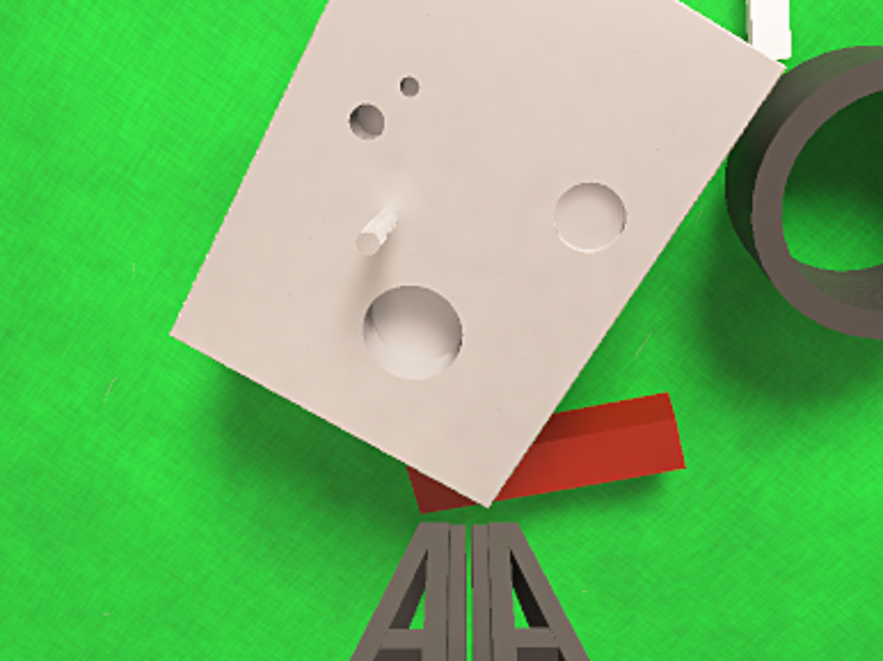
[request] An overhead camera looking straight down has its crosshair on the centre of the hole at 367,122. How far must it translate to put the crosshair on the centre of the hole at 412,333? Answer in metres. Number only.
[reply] 0.069
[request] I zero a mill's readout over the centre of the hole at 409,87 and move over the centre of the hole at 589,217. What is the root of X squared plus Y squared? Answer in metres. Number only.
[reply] 0.067
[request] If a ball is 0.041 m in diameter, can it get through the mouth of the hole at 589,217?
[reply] No.
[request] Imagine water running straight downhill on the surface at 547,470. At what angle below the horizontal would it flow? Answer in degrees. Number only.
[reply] 0
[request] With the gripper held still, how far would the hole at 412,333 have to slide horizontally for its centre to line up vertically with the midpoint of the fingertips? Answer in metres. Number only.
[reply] 0.044
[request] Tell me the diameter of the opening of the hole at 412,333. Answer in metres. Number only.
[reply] 0.033
